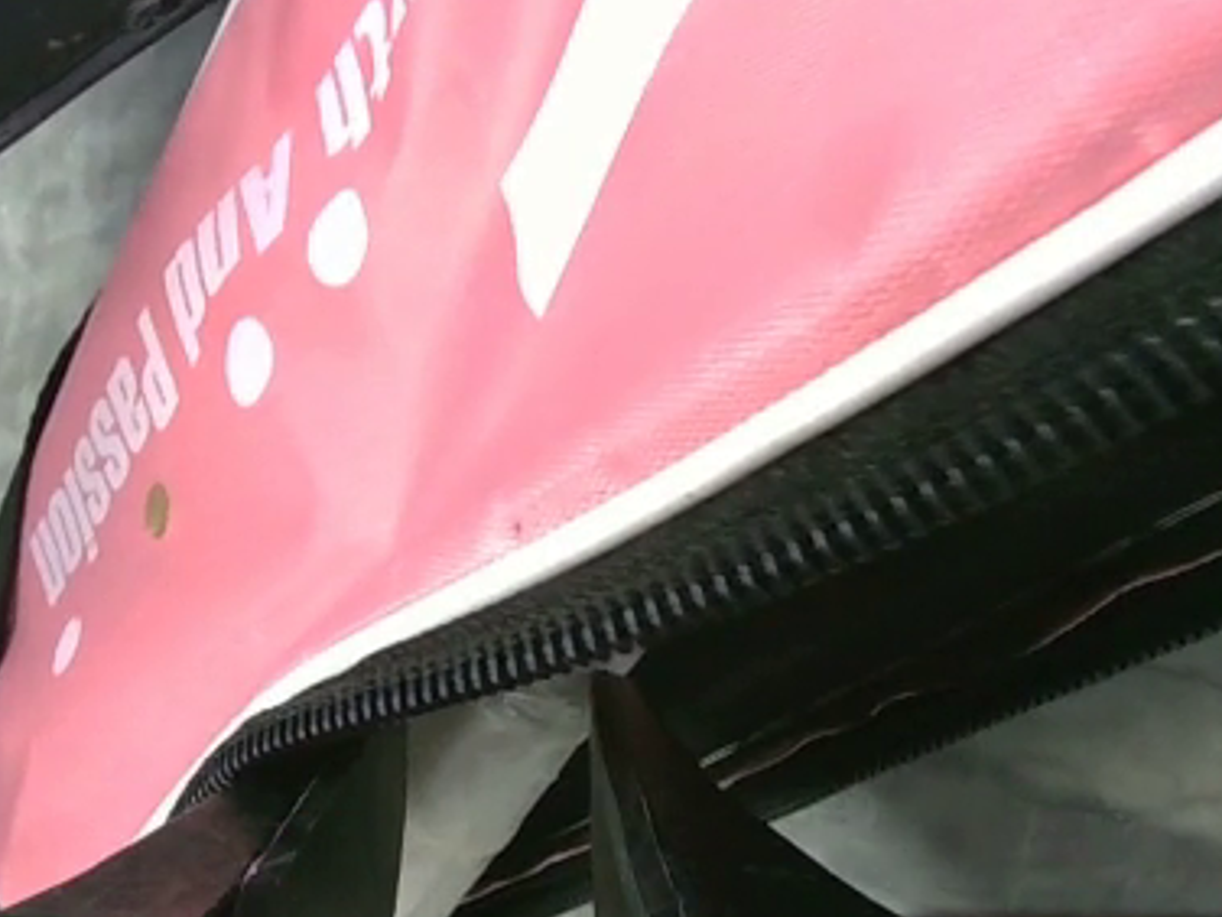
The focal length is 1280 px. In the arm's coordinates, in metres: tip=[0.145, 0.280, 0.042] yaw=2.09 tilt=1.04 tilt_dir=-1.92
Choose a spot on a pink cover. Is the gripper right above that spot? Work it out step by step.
Pink cover: at (641, 112)
Spot straight below the gripper: (496, 701)
Offset right in the image ≈ 0.025 m
Offset up in the image ≈ 0.062 m
Image right, in the arm's axes = (cos(yaw), sin(yaw)) = (cos(2.09), sin(2.09)) = (-0.496, 0.868)
Image up, in the arm's axes = (-sin(yaw), cos(yaw)) = (-0.868, -0.496)
Move = offset right * image right + offset up * image up = 0.025 * (-0.496, 0.868) + 0.062 * (-0.868, -0.496) = (-0.066, -0.009) m
Goal = tip + move = (0.145, 0.280) + (-0.066, -0.009) = (0.079, 0.271) m
Length of the move = sqrt((-0.066)^2 + (-0.009)^2) = 0.067 m
Lined up (within 0.02 m)? 0.067 >= 0.02, so no
